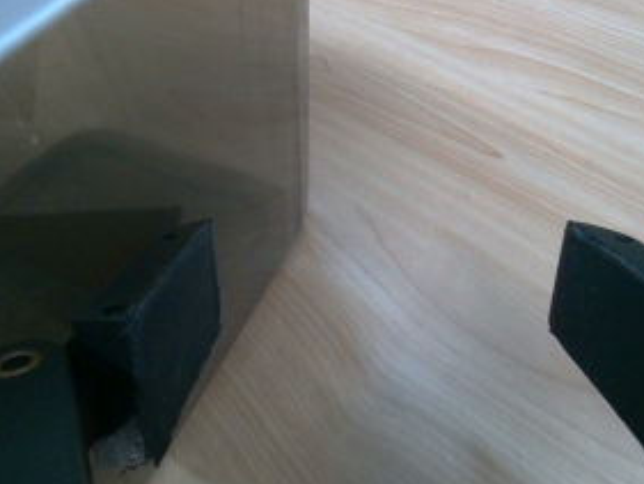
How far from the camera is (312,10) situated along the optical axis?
0.27m

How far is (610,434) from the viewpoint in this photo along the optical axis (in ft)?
0.43

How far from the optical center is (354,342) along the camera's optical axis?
15.3 centimetres

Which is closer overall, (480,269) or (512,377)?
(512,377)

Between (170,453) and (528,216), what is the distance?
5.47 inches

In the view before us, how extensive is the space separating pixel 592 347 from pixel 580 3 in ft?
0.79

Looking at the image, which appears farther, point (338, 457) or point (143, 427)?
point (338, 457)

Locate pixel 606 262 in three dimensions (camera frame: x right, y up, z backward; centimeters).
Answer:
(5.0, -0.4, -8.5)

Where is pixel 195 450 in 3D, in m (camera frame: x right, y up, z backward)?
(-0.034, -0.057, -0.138)

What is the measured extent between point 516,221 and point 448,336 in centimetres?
5.3

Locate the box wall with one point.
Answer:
(81,129)

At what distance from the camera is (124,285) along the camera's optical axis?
76mm

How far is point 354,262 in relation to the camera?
0.17m

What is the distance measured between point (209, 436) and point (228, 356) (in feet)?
0.08

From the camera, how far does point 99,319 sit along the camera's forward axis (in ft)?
0.22

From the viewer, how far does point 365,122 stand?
0.21 metres

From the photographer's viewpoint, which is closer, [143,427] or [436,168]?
[143,427]

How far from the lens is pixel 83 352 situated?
2.74 inches
